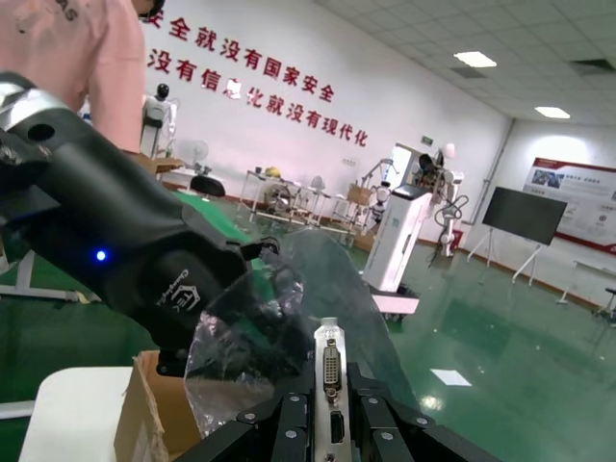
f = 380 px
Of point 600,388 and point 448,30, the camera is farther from point 448,30.
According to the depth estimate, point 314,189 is 6.3 m from the camera.
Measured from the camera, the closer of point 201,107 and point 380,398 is point 380,398.
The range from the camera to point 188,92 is 5.8 m.
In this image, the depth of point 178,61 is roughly 5.6 m.
